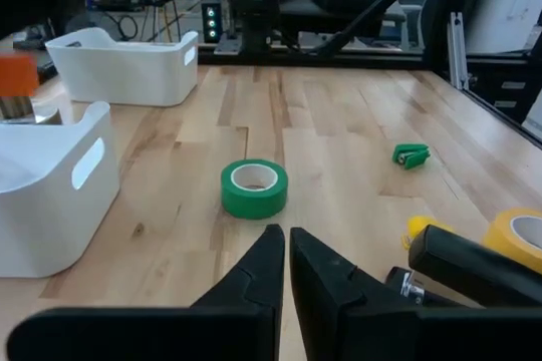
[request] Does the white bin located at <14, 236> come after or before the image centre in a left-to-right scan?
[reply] before
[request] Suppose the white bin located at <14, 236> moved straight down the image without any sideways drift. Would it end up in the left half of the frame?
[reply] yes
